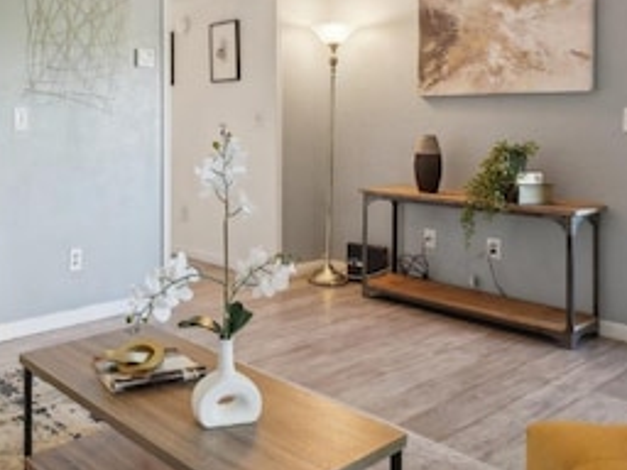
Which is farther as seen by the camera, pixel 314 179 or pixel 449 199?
pixel 314 179

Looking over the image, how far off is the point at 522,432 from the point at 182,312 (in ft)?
6.26

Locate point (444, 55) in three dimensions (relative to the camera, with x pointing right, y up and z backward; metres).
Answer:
(0.75, 1.11, -4.20)

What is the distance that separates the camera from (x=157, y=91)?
3.76 m

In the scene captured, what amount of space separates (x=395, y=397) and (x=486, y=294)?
1.49m

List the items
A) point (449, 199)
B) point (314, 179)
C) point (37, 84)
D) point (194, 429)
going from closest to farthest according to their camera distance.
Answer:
point (194, 429), point (37, 84), point (449, 199), point (314, 179)

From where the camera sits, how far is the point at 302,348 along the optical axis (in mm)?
3412

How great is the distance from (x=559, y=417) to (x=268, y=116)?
2.61m

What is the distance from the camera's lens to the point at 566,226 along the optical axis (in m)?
3.69

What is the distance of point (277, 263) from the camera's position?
1642 mm

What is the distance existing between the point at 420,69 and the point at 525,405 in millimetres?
2185

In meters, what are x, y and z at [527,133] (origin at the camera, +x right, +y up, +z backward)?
(1.14, 0.60, -4.03)

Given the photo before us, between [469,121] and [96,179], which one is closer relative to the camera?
[96,179]

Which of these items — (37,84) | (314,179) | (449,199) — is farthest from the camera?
(314,179)

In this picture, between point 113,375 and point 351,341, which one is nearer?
point 113,375

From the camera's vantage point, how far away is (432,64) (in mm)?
4253

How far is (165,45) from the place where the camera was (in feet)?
12.3

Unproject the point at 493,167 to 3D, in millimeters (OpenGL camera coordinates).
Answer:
(911, 389, -3839)

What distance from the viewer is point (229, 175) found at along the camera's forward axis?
1.60 meters

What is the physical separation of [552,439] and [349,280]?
312 centimetres

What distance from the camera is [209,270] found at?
16.7 feet

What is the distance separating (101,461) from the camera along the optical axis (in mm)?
2052

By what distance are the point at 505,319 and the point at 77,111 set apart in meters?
2.47
